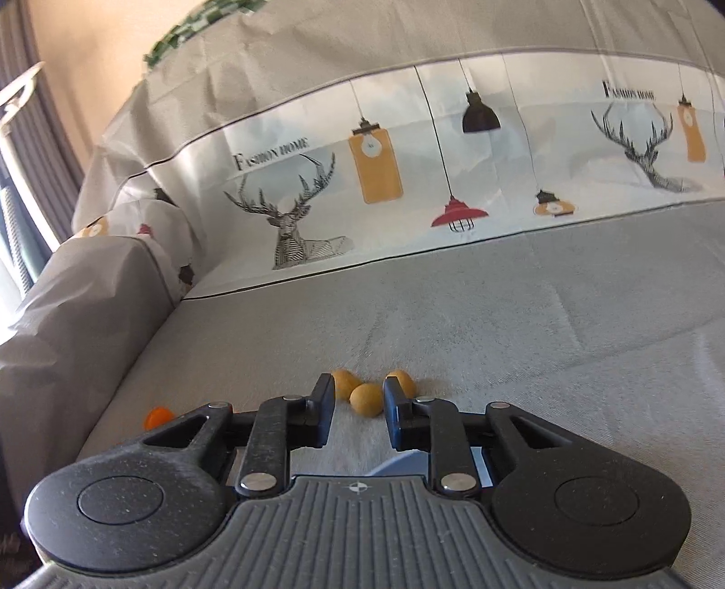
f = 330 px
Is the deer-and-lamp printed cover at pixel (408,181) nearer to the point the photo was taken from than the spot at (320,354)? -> no
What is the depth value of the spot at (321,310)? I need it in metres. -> about 0.388 m
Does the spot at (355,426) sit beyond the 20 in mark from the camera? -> no
